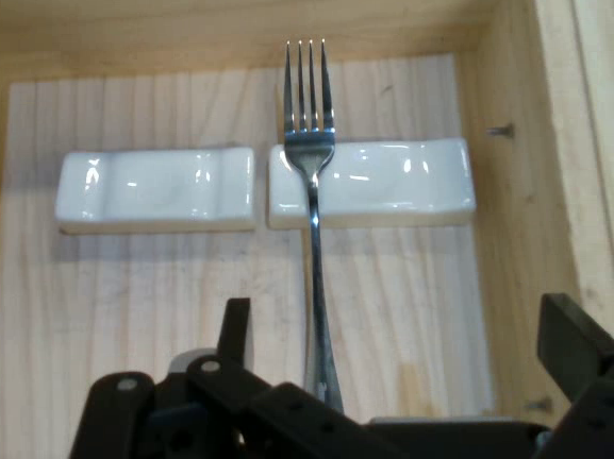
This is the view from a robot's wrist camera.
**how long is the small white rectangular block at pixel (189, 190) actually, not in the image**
103 mm

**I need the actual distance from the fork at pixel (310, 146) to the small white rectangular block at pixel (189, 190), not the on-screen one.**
67 mm

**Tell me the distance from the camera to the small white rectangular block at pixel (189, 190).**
335 mm

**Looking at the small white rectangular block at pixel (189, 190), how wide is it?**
43 mm

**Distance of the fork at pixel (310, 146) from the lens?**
332 mm

